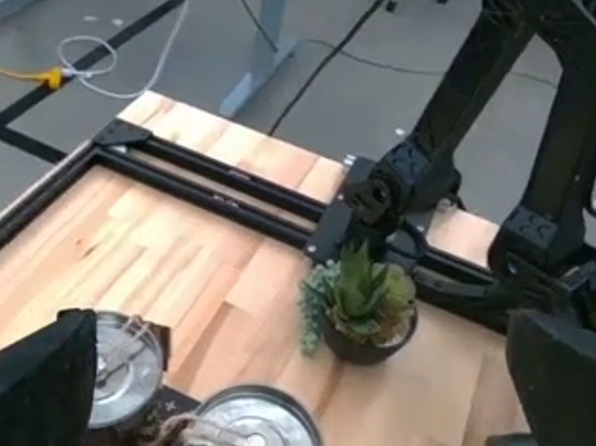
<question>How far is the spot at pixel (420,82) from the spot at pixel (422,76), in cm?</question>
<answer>6.3 centimetres</answer>
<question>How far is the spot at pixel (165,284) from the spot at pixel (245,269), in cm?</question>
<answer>9.4 centimetres</answer>
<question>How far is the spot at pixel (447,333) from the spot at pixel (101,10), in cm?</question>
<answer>275.2 centimetres</answer>
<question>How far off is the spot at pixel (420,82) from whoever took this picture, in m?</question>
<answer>2.941 metres</answer>
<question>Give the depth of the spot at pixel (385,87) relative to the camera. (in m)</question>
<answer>2.848 metres</answer>
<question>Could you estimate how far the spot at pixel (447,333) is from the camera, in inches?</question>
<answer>27.3 inches</answer>
